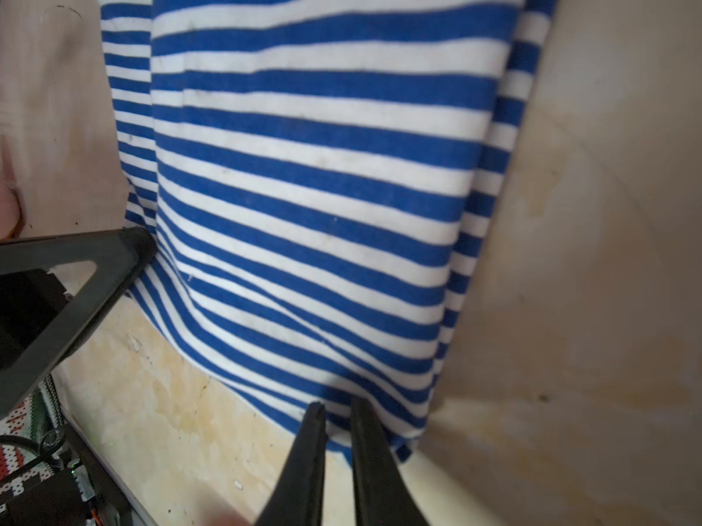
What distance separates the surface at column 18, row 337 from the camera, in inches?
5.0 inches
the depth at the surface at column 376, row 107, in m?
0.065 metres
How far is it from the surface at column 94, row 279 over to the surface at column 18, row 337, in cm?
4.2 centimetres
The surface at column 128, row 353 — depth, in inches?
8.5 inches
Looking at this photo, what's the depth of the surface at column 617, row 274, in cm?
6.5 centimetres
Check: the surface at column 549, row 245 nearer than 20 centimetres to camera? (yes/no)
Yes
